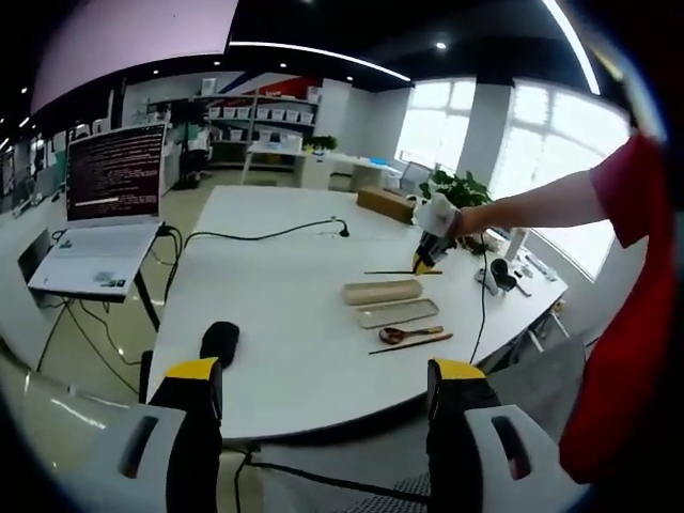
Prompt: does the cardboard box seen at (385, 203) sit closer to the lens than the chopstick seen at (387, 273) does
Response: nope

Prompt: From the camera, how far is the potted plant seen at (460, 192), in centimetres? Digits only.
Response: 102.3

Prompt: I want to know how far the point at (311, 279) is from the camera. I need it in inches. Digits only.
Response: 22.7

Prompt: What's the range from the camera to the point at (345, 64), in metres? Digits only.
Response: 3.936

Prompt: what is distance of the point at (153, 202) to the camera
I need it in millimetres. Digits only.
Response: 396

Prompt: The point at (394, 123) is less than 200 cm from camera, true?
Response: nope

